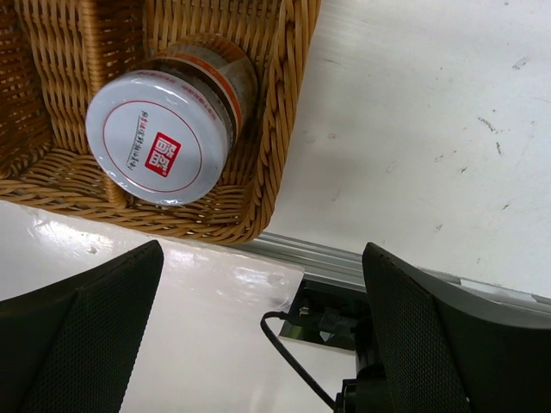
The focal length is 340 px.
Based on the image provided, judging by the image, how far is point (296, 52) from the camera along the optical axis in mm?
154

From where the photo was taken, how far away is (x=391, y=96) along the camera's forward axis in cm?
22.1

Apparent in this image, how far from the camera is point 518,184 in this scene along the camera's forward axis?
24.8cm

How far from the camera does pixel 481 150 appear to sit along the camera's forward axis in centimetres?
23.6

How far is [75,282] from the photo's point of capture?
0.096 m

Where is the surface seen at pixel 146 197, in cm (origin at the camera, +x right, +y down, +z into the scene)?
(-6.2, -0.7, 16.3)

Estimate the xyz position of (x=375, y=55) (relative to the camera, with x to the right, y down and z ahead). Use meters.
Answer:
(0.062, -0.096, 0.207)

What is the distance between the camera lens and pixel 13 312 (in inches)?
2.86

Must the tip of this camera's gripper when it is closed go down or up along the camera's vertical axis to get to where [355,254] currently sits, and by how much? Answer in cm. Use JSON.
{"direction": "down", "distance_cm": 2.3}

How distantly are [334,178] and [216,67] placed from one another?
0.440 ft

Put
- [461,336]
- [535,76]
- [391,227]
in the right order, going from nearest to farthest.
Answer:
[461,336], [535,76], [391,227]

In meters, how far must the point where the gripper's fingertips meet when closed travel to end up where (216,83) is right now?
0.078

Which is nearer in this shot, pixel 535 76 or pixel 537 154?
pixel 535 76

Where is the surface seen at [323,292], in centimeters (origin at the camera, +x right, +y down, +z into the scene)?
(4.9, 8.4, 34.7)

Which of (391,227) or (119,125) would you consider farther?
(391,227)

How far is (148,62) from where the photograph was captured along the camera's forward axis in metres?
0.149

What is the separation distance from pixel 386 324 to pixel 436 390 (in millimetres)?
35

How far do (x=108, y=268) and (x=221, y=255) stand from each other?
22.4 centimetres

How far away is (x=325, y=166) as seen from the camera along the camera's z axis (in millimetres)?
259

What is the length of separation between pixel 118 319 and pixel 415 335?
9.1 cm

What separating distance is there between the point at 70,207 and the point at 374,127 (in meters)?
0.223

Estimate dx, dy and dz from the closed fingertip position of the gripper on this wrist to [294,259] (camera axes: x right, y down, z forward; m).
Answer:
(0.024, 0.030, 0.179)

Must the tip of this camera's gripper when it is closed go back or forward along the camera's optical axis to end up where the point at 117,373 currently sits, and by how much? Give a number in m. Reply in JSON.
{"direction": "back", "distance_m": 0.040}

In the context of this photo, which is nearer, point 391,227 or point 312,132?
point 312,132

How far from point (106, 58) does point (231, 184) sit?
122 mm

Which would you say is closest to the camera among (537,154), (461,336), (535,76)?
(461,336)

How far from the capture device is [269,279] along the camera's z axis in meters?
0.343
